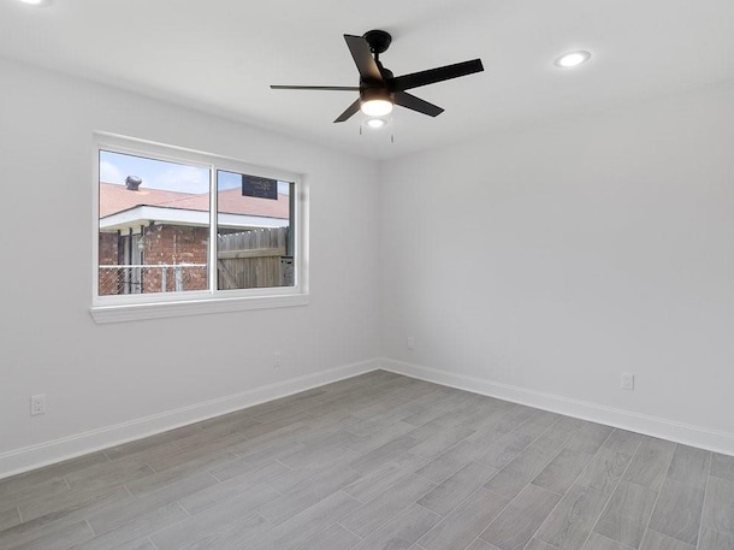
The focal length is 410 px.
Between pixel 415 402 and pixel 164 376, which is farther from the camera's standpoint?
pixel 415 402

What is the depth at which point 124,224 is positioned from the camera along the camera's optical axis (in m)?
3.03

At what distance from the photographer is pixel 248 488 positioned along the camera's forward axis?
233cm

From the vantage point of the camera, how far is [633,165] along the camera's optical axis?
9.97 ft

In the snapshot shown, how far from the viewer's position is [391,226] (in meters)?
4.69

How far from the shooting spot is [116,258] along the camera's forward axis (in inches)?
118

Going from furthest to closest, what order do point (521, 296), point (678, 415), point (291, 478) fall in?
point (521, 296), point (678, 415), point (291, 478)

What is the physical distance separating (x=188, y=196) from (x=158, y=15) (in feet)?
5.25

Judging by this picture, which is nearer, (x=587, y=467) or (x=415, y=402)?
(x=587, y=467)

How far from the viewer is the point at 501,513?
6.89 feet

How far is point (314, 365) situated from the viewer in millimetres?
4156

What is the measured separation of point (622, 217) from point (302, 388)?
10.2 ft

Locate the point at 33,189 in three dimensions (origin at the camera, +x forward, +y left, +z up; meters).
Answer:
(2.52, 2.03, 0.52)

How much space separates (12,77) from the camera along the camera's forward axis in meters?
2.43

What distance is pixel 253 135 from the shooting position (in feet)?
11.8

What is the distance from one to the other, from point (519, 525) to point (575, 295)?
6.38 feet

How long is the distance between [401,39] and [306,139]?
1.93 meters

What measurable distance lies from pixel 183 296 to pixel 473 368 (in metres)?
2.70

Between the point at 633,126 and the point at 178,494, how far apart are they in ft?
12.6

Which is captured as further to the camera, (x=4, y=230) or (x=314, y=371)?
(x=314, y=371)

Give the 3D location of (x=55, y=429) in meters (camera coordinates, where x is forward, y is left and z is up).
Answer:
(2.62, 1.96, -0.97)

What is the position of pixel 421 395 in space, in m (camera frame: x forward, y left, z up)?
(3.88, -0.51, -1.13)

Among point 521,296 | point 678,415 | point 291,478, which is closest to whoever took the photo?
point 291,478
